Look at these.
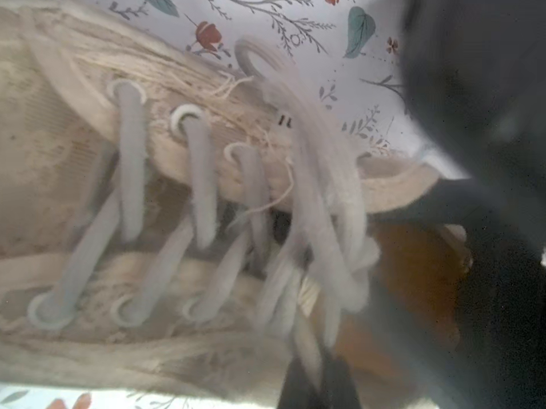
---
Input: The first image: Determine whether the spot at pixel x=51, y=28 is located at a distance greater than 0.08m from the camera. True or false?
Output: True
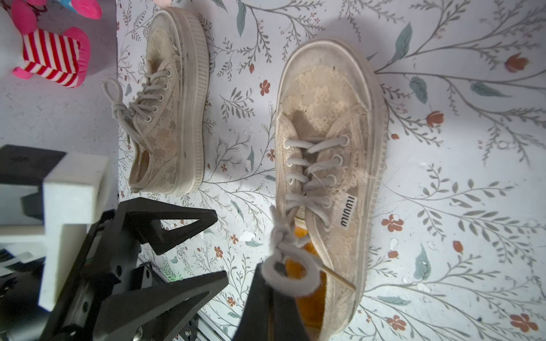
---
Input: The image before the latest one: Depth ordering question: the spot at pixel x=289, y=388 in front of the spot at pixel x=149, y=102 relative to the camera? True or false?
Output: True
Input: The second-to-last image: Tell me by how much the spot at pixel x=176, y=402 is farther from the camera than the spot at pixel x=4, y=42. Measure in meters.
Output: 0.030m
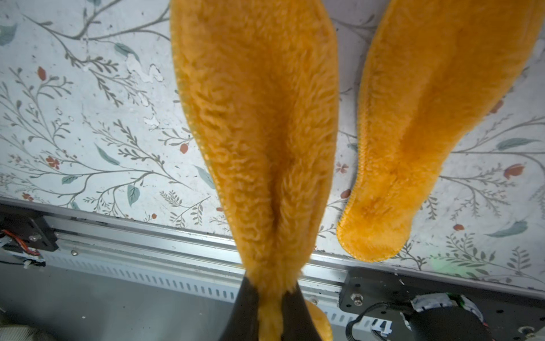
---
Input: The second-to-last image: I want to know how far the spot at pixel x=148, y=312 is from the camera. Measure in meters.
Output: 0.125m
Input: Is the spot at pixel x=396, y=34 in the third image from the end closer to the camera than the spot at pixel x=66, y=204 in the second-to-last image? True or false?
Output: False
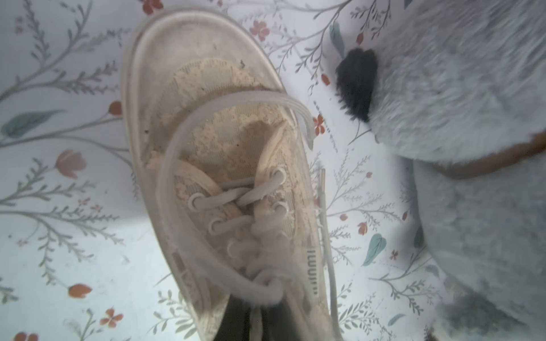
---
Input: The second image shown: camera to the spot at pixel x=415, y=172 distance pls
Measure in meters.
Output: 0.171m
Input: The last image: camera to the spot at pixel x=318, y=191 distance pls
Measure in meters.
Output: 0.156m
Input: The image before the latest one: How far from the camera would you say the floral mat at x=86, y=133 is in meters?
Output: 0.186m
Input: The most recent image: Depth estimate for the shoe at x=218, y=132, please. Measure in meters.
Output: 0.113m
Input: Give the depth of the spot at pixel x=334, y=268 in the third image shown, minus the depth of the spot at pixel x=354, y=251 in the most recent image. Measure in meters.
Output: 0.058m
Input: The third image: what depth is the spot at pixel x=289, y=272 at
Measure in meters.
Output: 0.076m
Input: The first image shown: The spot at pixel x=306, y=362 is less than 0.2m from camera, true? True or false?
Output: True
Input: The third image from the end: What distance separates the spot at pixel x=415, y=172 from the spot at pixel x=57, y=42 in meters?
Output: 0.588m
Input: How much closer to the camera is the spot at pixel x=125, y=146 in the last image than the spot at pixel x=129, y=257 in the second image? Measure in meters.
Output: 0.049m
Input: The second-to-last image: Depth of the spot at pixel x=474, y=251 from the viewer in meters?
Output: 0.187m
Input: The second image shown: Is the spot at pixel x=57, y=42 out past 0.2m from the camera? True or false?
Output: True
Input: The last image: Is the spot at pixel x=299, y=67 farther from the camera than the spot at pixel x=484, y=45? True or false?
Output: True
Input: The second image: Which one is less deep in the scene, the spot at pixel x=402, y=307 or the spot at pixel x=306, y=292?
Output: The spot at pixel x=306, y=292
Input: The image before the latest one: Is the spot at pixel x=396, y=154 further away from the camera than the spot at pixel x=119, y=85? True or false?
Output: False
